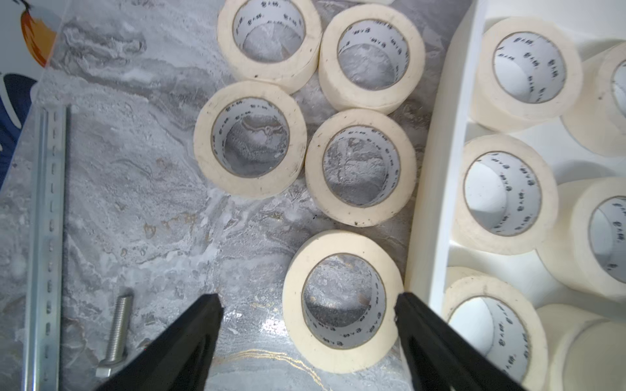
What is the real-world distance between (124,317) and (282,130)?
245 mm

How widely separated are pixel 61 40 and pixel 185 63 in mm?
158

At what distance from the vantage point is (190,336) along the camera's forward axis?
0.08 metres

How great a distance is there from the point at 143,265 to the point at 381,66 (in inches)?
13.83

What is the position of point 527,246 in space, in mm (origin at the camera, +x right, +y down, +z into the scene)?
(211, 57, 211)

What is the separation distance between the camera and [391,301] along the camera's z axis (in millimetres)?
206

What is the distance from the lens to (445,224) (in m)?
0.16

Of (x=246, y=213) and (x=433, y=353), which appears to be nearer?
(x=433, y=353)

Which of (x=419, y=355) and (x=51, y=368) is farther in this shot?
(x=51, y=368)

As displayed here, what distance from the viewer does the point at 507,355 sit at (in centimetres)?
21.4

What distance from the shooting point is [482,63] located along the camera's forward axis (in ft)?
0.78

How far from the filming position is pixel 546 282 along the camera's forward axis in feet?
0.80

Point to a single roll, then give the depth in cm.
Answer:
(342, 241), 21.2 cm

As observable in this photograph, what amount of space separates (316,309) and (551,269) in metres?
0.26

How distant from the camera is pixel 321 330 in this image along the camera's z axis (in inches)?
8.61

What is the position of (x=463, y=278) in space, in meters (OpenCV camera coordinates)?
(0.146, 0.084, 0.206)

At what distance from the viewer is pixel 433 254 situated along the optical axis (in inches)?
6.33

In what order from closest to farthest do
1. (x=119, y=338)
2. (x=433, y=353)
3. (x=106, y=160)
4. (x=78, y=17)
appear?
(x=433, y=353) → (x=119, y=338) → (x=106, y=160) → (x=78, y=17)
